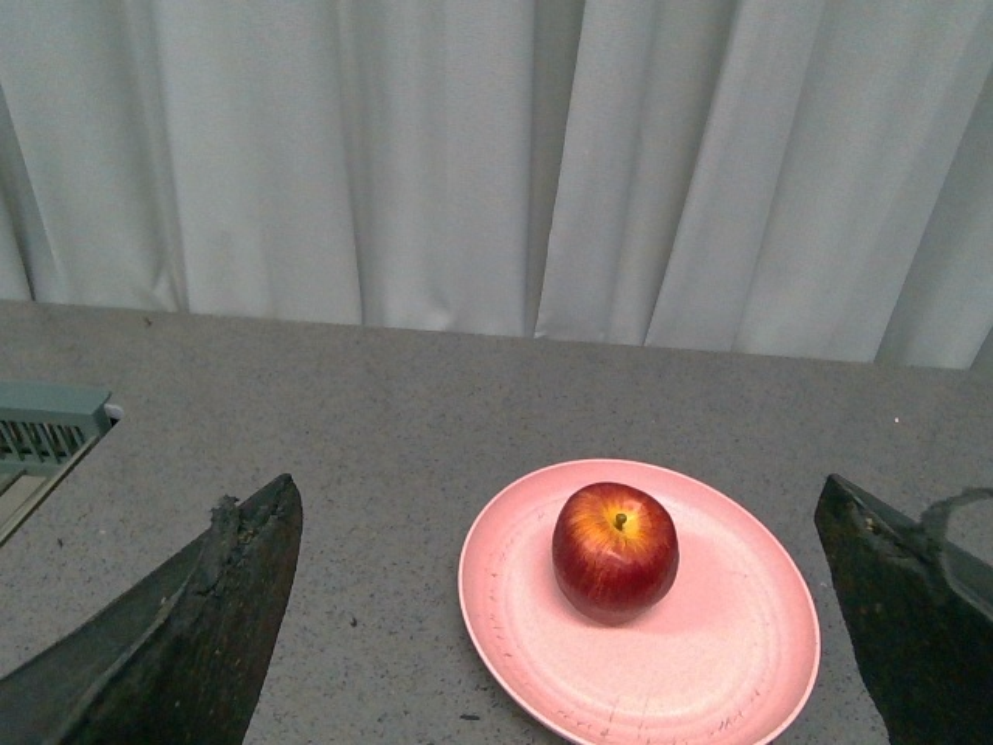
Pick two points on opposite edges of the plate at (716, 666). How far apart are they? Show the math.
Actual size ≈ 22.3 cm
Edges: (461, 602), (812, 602)
Size in the image = 812 - 461 = 351 px
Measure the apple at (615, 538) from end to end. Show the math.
Actual size ≈ 8.5 cm
Edges: (615, 483), (615, 624)
Size in the image = 624 - 483 = 141 px
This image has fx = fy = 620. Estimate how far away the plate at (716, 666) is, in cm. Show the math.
Distance = focal length × actual size / size in the image = 620 × 22.3 / 351 = 39.4 cm
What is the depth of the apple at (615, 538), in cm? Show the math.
Distance = focal length × actual size / size in the image = 620 × 8.5 / 141 = 37.4 cm
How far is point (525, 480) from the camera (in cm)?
46.7
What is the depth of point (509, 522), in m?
0.45
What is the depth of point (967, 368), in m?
0.72
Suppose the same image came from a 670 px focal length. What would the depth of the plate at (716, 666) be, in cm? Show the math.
Distance = focal length × actual size / size in the image = 670 × 22.3 / 351 = 42.6 cm
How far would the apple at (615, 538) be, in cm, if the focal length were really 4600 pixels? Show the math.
Distance = focal length × actual size / size in the image = 4600 × 8.5 / 141 = 277.3 cm
